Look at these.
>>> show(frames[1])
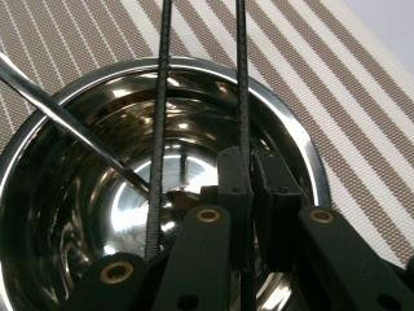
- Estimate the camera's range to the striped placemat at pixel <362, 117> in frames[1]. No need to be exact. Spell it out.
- One hundred eighty millimetres.
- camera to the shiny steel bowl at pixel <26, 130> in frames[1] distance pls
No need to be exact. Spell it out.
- One hundred twenty-five millimetres.
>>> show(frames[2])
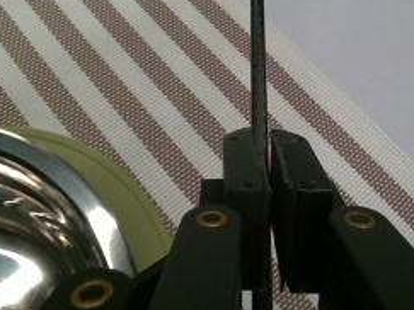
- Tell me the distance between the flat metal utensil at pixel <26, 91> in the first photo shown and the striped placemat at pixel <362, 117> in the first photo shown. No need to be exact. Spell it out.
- One hundred eighty-eight millimetres.
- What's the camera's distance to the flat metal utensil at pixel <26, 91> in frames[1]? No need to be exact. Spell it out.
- One hundred twenty-two millimetres.
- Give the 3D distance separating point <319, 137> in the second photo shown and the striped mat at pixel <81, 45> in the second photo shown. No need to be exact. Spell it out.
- One hundred twenty-seven millimetres.
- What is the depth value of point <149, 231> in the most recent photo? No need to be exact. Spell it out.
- One hundred fifty-two millimetres.
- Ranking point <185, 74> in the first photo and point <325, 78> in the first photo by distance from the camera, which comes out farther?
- Point <325, 78> in the first photo.
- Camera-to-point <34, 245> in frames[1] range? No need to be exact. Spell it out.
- One hundred twenty-two millimetres.
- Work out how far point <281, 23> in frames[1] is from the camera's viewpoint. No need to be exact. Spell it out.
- Two hundred eight millimetres.
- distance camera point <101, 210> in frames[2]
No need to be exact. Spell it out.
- One hundred ten millimetres.
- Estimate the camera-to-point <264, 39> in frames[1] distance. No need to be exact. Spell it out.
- Two hundred four millimetres.
